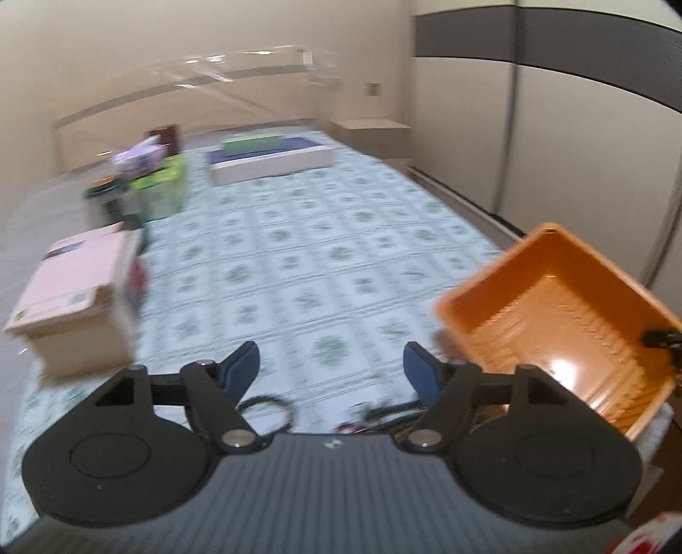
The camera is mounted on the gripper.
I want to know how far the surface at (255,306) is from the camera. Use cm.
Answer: approx. 42.6cm
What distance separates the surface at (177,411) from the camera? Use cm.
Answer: approx. 27.9cm
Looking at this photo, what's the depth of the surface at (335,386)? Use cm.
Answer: approx. 32.0cm
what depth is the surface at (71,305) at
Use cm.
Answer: approx. 27.1cm
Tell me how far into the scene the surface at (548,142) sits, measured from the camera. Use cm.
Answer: approx. 103.1cm
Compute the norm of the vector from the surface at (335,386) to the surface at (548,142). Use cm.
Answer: approx. 132.8cm
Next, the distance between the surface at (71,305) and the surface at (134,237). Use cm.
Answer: approx. 20.0cm
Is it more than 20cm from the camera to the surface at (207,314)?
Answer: yes
